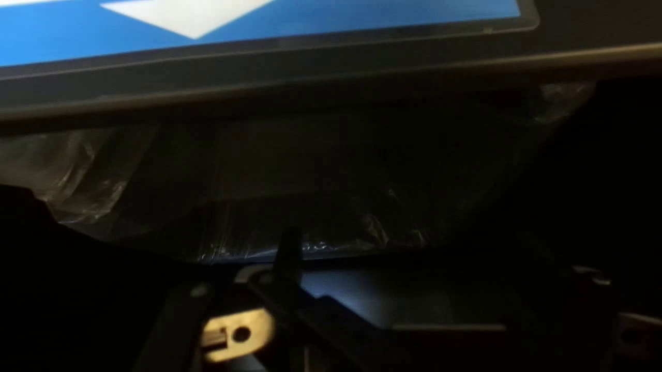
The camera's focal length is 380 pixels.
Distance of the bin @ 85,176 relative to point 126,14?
Around 17.8 cm.
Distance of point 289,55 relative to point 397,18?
Around 4.8 cm.
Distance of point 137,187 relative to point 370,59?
Around 29.8 cm.
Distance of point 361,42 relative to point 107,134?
Around 24.3 cm.
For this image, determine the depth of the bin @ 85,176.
Around 30.0 cm.
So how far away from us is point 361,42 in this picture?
Around 15.8 cm.
